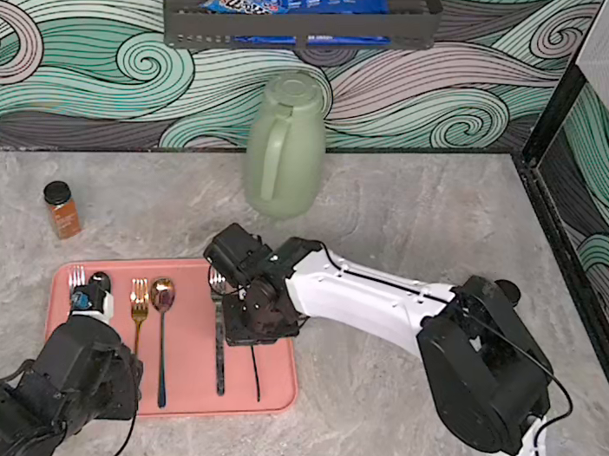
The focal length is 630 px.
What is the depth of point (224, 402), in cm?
90.9
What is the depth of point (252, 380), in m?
0.91
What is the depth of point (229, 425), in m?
0.89
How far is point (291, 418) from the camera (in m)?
0.90
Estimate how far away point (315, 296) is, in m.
0.66
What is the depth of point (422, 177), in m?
1.21
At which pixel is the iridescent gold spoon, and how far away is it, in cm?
(163, 291), 100.2 cm
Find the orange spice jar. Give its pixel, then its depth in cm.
(67, 215), 105.9 cm
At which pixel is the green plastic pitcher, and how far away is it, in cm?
(284, 156), 98.1 cm
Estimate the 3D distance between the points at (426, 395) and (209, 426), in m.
0.32
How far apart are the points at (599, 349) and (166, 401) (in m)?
0.68
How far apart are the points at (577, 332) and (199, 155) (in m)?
0.72
